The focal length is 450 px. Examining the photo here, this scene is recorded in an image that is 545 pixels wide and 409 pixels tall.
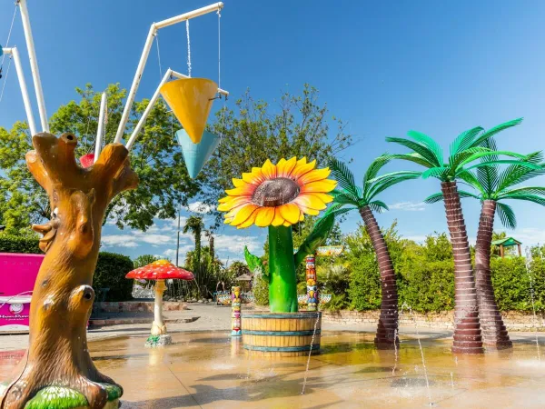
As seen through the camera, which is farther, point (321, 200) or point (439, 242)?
point (439, 242)

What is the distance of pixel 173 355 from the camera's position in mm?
7602

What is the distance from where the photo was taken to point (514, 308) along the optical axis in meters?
12.9

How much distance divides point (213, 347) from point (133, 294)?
24.7 m

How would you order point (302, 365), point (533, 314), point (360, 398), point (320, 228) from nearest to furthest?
point (360, 398), point (302, 365), point (320, 228), point (533, 314)

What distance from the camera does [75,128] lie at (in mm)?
21031

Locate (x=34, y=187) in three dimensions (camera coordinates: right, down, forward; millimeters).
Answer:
(-11287, -798, 21156)

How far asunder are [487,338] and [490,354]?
1.09 meters

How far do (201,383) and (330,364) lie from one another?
215 cm

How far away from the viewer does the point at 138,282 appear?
34.6 meters

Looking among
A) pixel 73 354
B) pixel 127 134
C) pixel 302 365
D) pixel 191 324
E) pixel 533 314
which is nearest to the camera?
pixel 73 354

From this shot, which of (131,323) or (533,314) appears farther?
(131,323)

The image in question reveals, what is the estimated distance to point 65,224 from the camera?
12.1 feet

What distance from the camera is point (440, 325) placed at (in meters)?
13.8

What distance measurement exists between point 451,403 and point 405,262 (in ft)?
35.4

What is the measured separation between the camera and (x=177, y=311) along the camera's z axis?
2008cm

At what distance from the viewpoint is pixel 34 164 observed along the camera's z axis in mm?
3984

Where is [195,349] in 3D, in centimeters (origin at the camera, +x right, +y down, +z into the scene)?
(-146, 275, 845)

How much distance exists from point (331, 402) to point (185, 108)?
3531 mm

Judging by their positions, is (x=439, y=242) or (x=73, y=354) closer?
(x=73, y=354)

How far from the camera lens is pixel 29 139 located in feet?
69.6

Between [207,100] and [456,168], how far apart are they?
4.80 m

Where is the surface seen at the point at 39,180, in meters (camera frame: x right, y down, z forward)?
(-2.11, -0.22, 4.03)
